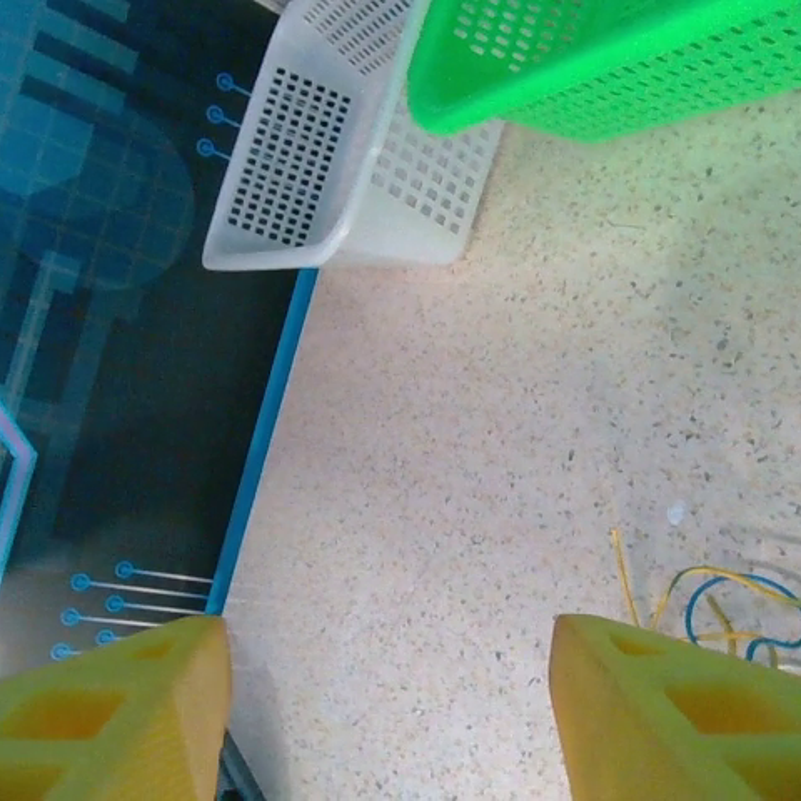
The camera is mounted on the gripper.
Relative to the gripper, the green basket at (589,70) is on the right.
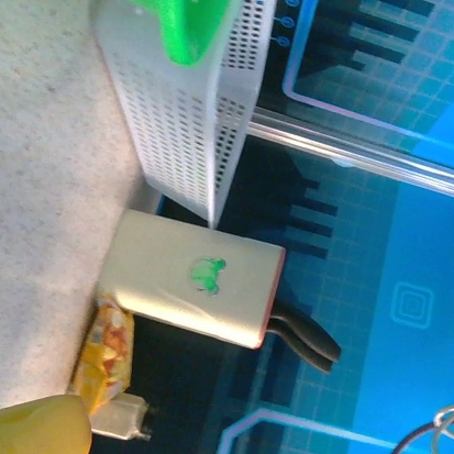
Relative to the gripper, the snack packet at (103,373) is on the left.
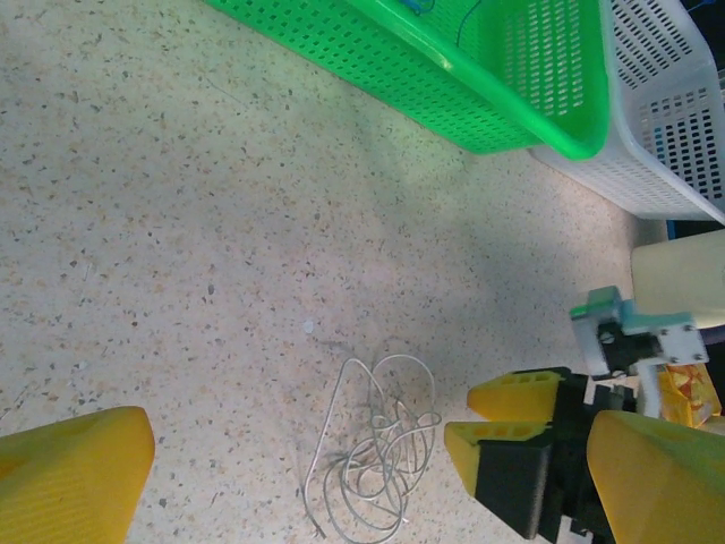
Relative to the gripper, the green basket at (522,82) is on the right.
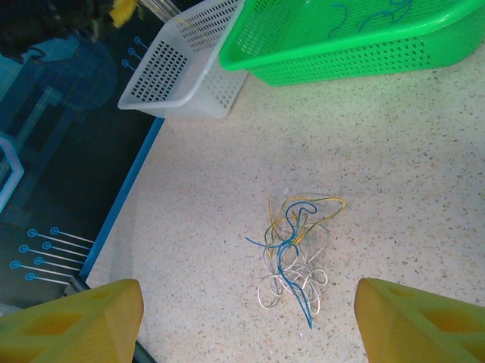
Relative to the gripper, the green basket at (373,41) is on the right.
